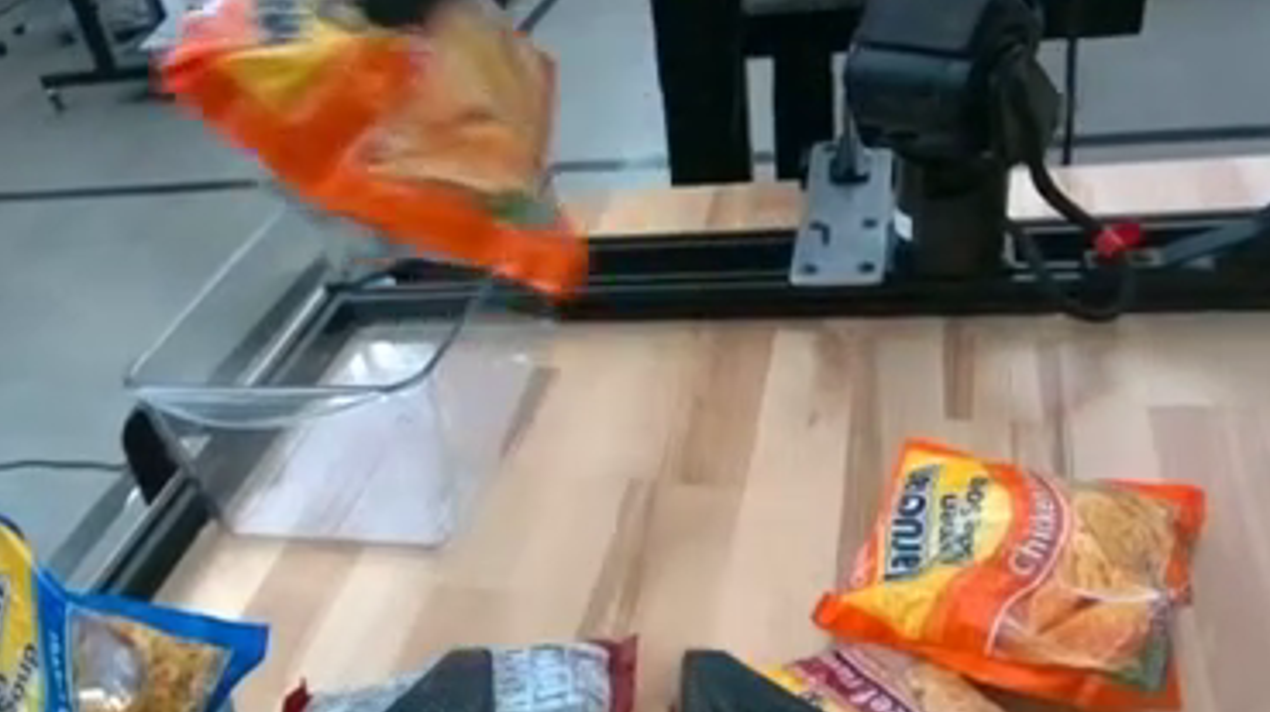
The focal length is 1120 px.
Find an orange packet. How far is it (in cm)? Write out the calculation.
Position in the image: (1017, 583)
Opposite edges: (862, 551), (1177, 605)
Span in pixels = √((1177 − 862)² + (605 − 551)²) = 320 px
Real span ≈ 11.0 cm
Distance = focal length × real span / span in pixels = 1120 × 11.0 / 320 = 38.5 cm
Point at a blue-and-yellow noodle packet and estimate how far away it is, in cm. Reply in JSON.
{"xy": [70, 686], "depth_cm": 37.0}
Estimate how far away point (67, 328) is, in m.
2.904
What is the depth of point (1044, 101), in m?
0.529
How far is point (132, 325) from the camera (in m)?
2.853
